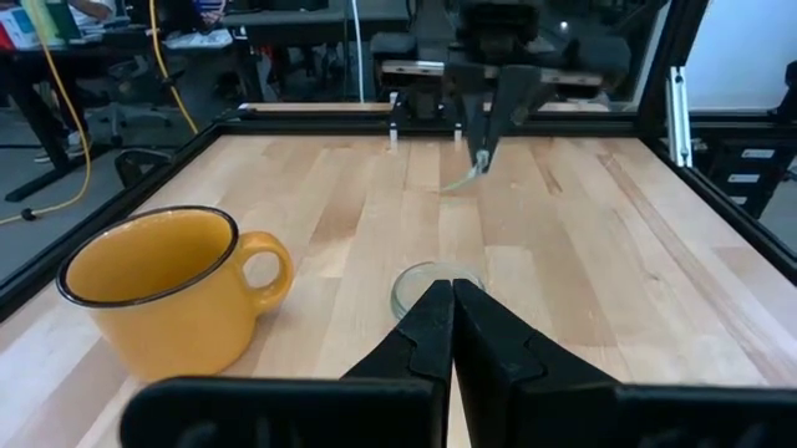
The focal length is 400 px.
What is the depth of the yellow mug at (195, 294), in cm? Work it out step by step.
Physical span: about 13.5 cm
Edge pixels: (128, 219), (244, 349)
Span in pixels = sqrt((244 - 128)^2 + (349 - 219)^2) = 174 px
Distance = focal length * physical span / span in pixels = 400 * 13.5 / 174 = 31.0 cm
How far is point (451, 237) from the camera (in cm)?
45.7
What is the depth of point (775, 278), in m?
0.390
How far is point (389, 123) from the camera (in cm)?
71.1
